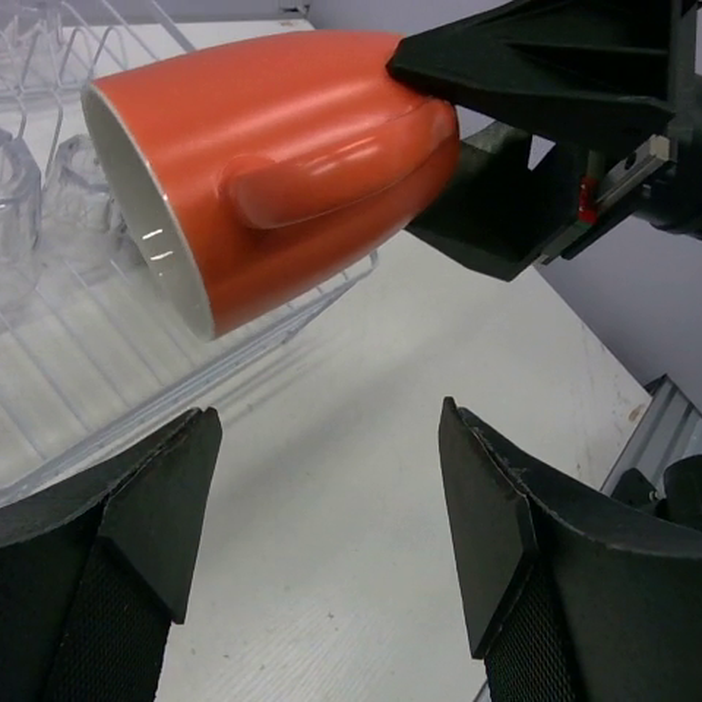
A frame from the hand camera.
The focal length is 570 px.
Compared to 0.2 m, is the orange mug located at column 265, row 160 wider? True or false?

false

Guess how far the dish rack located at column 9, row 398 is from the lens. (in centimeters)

about 36.3 cm

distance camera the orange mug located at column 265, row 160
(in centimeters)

about 14.3 cm

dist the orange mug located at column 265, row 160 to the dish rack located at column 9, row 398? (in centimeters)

about 30.6 cm

